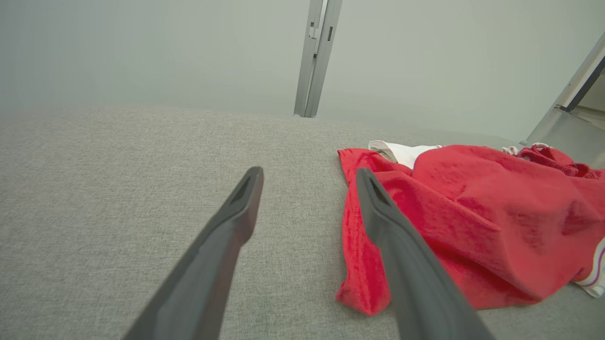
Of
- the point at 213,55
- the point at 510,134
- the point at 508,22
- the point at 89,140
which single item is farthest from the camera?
the point at 510,134

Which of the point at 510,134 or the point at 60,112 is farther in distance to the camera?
the point at 510,134

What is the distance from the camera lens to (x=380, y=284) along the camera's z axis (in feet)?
0.530

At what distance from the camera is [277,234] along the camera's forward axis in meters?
0.200

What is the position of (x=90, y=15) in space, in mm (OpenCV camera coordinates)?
(-501, -347, 515)

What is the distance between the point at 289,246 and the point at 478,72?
900 mm

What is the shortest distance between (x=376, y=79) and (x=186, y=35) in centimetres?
54.9

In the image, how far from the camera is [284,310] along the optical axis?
6.17 inches

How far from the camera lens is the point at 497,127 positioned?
902 mm

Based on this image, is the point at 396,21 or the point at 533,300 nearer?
the point at 533,300

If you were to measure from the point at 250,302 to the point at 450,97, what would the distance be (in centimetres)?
90.2

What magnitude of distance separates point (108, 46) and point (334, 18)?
0.583m

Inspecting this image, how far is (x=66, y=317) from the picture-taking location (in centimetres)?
13.0

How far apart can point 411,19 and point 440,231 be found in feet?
2.165

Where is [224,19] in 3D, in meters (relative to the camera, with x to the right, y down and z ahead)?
(-0.191, -0.355, 0.565)

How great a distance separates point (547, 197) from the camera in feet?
0.654

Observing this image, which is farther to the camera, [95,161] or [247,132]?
[247,132]

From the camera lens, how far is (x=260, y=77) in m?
0.659

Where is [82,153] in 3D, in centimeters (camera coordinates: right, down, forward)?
(-24.1, -0.9, 24.5)

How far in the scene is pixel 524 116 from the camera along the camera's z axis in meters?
0.890

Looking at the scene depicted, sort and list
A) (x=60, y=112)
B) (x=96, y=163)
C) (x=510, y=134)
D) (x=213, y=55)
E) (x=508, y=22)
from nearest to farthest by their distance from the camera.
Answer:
1. (x=96, y=163)
2. (x=60, y=112)
3. (x=213, y=55)
4. (x=508, y=22)
5. (x=510, y=134)

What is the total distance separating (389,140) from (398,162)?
132 millimetres

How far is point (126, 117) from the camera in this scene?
327mm
